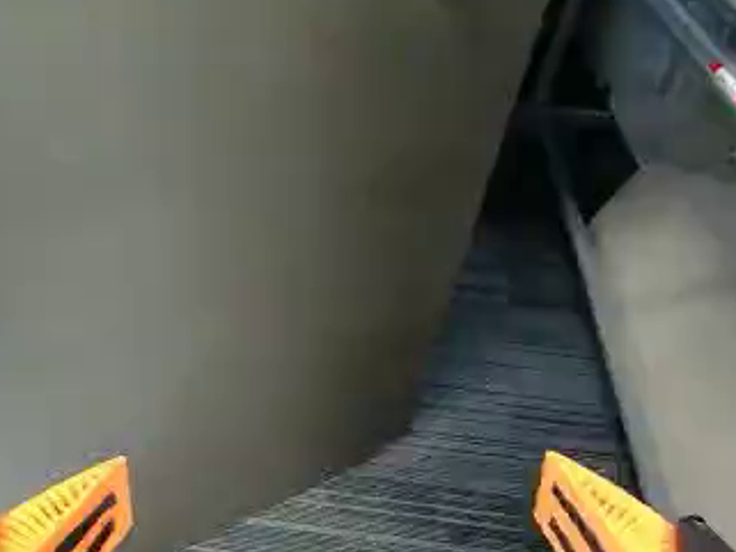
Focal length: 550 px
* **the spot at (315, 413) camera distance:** 33.6 in
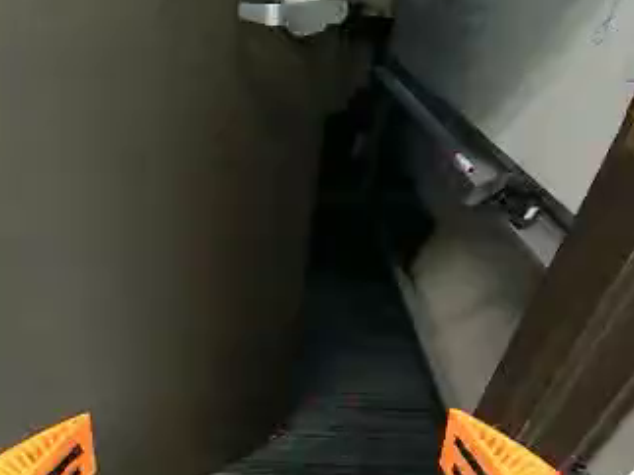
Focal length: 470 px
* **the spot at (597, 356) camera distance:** 13.2 in
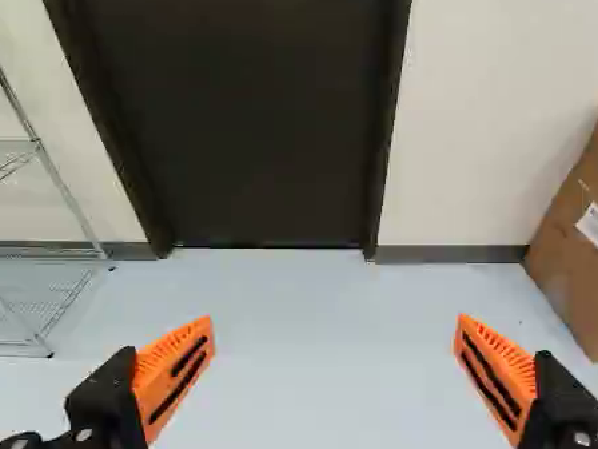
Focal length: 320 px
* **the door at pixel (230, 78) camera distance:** 43.1 in
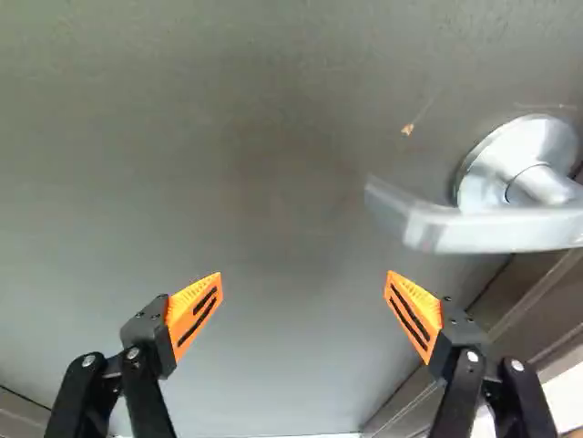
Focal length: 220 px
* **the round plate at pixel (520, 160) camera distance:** 5.8 in
